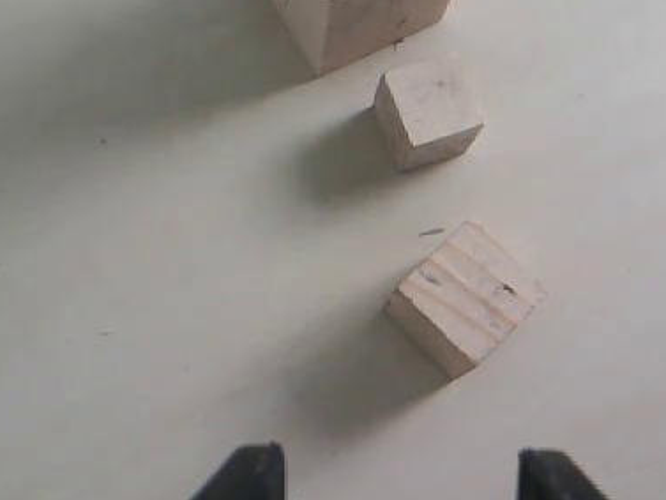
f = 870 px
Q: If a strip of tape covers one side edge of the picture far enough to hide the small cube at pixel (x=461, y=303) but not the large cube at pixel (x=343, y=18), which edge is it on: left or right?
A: Right
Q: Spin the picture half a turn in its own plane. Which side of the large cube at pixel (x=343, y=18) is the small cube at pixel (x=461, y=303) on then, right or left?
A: Left
